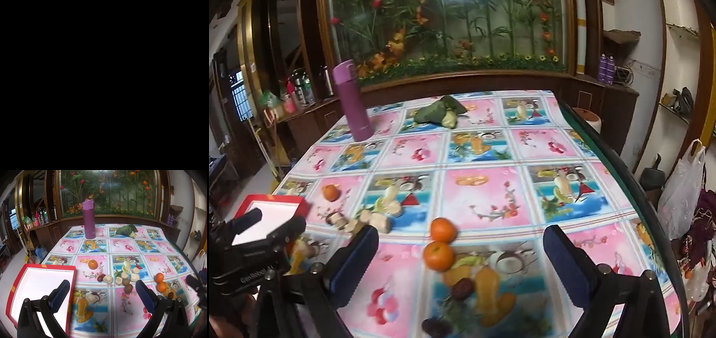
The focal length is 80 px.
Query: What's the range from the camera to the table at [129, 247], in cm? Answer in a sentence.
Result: The depth at the table at [129, 247] is 37.6 cm.
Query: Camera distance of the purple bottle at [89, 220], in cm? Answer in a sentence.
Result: Relative to the camera, the purple bottle at [89, 220] sits at a depth of 38.8 cm.
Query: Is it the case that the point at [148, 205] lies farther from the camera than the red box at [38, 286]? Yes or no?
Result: yes
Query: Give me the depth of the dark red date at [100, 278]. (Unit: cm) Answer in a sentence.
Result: The range from the camera to the dark red date at [100, 278] is 23.1 cm.
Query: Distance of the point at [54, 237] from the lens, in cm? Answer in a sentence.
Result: The camera's distance to the point at [54, 237] comes out to 128.2 cm.
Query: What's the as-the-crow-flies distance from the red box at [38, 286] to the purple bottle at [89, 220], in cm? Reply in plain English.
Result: Straight-line distance, the red box at [38, 286] to the purple bottle at [89, 220]: 38.2 cm.
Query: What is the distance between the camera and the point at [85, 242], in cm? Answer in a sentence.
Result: The camera's distance to the point at [85, 242] comes out to 42.6 cm.
